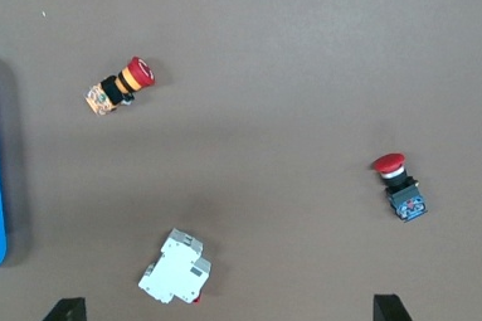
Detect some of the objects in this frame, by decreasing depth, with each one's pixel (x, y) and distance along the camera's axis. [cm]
- small toy figure: [180, 271], 58.1 cm
- small toy figure: [403, 194], 57.9 cm
- small toy figure: [105, 97], 56.0 cm

